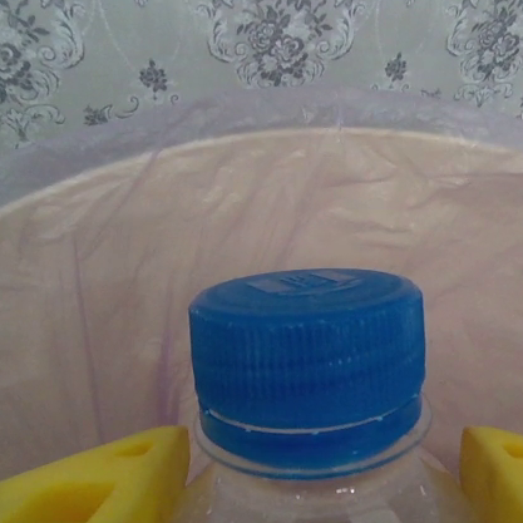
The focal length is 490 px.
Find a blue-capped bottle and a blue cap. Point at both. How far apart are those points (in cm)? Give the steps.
Blue-capped bottle: pixel (317, 482), depth ≈ 7.3 cm
Blue cap: pixel (309, 356), depth ≈ 6.8 cm
Difference in the image plane ≈ 2.0 cm
Depth difference = 7.3 − 6.8 = 0.5 cm
Distance = √(difference in the image plane² + depth difference²) = √(2.0² + 0.5²) = 2.1 cm
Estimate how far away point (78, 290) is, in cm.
13.8
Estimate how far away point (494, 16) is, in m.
0.238
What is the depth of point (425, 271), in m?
0.188
